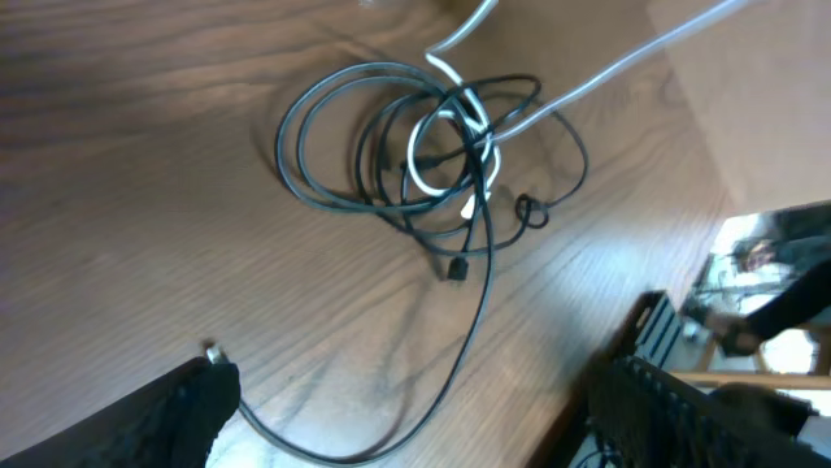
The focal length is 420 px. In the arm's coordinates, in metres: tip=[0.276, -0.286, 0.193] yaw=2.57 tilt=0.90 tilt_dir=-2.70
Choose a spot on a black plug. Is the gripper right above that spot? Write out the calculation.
Black plug: pixel (457, 272)
Going straight down, the gripper lands at: (234, 361)
Error right in the picture ≈ 0.167 m
Error up in the picture ≈ 0.073 m
Picture right, in the arm's axes = (cos(yaw), sin(yaw)) = (cos(2.57), sin(2.57)) = (-0.841, 0.541)
Picture up, in the arm's axes = (-sin(yaw), cos(yaw)) = (-0.541, -0.841)
Move = error right × picture right + error up × picture up = 0.167 × (-0.841, 0.541) + 0.073 × (-0.541, -0.841) = (-0.180, 0.029) m
New position = tip + move = (0.276, -0.286) + (-0.180, 0.029) = (0.096, -0.257) m
Distance to move = √((-0.180)² + 0.029²) = 0.182 m
Lined up (within 0.02 m)? 0.182 ≥ 0.02, so no
